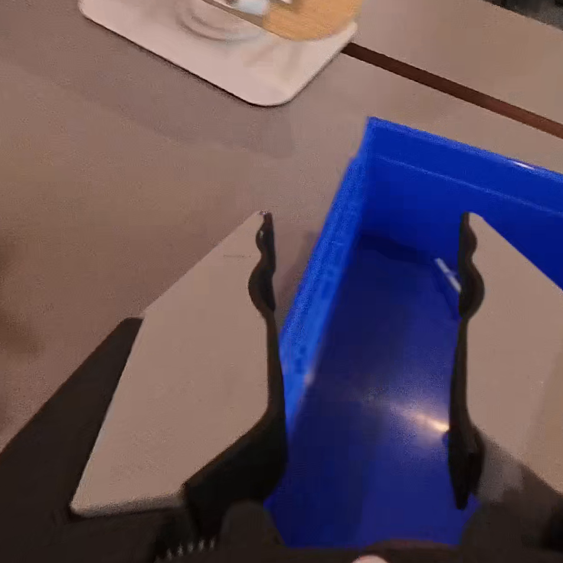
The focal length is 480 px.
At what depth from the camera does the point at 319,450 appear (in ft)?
0.948

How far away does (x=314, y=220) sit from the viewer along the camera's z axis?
0.367 m

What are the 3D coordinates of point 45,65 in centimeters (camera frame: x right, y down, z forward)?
(-19.2, -18.6, 44.2)

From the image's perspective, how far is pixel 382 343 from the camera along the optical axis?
318 millimetres

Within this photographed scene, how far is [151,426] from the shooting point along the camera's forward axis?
0.077 metres

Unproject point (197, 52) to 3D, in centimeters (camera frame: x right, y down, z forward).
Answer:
(-6.9, -21.2, 44.8)

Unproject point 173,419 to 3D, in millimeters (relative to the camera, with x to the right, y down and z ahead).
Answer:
(-15, 20, 77)

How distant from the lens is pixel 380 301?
1.088ft

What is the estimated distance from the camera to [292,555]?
5.5cm

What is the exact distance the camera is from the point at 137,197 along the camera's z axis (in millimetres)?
378

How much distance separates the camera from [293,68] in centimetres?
44.0

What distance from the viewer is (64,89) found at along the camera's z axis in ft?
1.409
